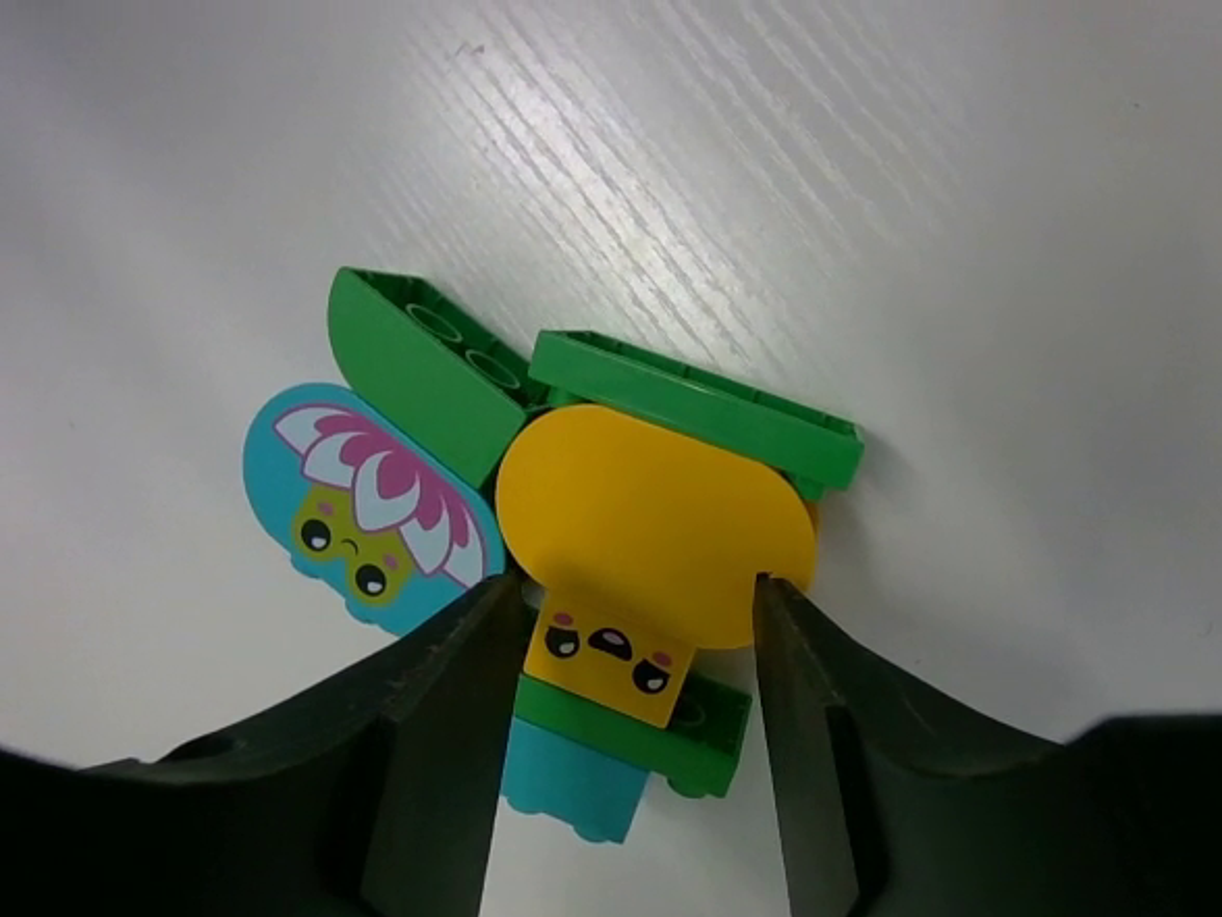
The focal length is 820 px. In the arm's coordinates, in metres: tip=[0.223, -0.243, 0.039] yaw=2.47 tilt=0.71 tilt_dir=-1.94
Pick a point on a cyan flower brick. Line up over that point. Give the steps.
Cyan flower brick: at (354, 489)
Going straight down, the gripper lands at: (646, 590)
Offset right in the picture ≈ -0.061 m
Offset up in the picture ≈ 0.018 m
Picture right, in the arm's axes = (cos(yaw), sin(yaw)) = (cos(2.47), sin(2.47)) = (-0.783, 0.622)
Picture up, in the arm's axes = (-sin(yaw), cos(yaw)) = (-0.622, -0.783)
Move = offset right × picture right + offset up × picture up = -0.061 × (-0.783, 0.622) + 0.018 × (-0.622, -0.783) = (0.037, -0.052) m
Goal = tip + move = (0.223, -0.243) + (0.037, -0.052) = (0.260, -0.295) m
Distance to move = √(0.037² + (-0.052)²) = 0.064 m
Lined up already (within 0.02 m)? 0.064 ≥ 0.02, so no
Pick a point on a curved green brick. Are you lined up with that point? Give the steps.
Curved green brick: at (427, 364)
Going straight down, the gripper lands at: (646, 590)
Offset right in the picture ≈ -0.044 m
Offset up in the picture ≈ 0.043 m
Picture right, in the arm's axes = (cos(yaw), sin(yaw)) = (cos(2.47), sin(2.47)) = (-0.783, 0.622)
Picture up, in the arm's axes = (-sin(yaw), cos(yaw)) = (-0.622, -0.783)
Move = offset right × picture right + offset up × picture up = -0.044 × (-0.783, 0.622) + 0.043 × (-0.622, -0.783) = (0.008, -0.061) m
Goal = tip + move = (0.223, -0.243) + (0.008, -0.061) = (0.231, -0.304) m
Distance to move = √(0.008² + (-0.061)²) = 0.062 m
Lined up (within 0.02 m)? 0.062 ≥ 0.02, so no
